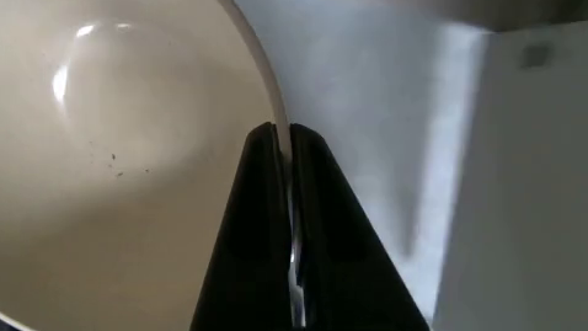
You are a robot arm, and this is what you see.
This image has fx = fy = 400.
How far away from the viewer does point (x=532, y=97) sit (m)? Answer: 0.397
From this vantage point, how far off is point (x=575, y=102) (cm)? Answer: 34.4
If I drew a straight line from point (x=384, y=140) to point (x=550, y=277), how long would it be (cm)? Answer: 31.7
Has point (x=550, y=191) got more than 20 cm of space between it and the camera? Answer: yes
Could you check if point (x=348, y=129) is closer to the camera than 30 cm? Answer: no
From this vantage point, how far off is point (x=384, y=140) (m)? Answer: 0.642
